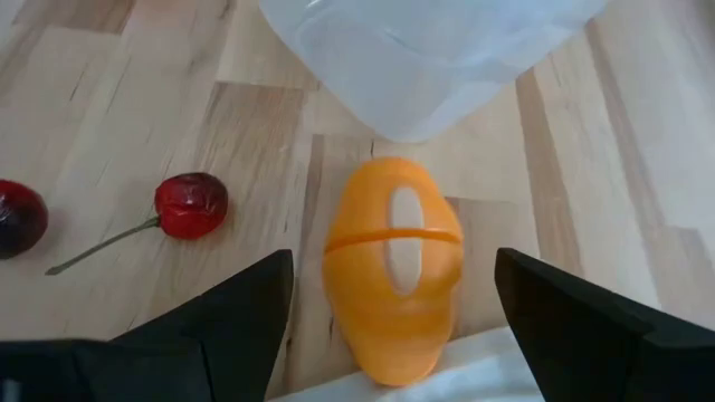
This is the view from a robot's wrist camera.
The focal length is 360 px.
Seen from the gripper's frame, the fingertips reach the red cherry at x=24, y=210 by moving 0.113 metres to the left, 0.015 metres up and 0.004 metres forward.
Aligning the claw with the orange toy fruit at x=393, y=247 in the tool frame takes 0.003 metres to the left and 0.010 metres up.
In this image, the depth of the orange toy fruit at x=393, y=247 is roughly 0.097 metres.
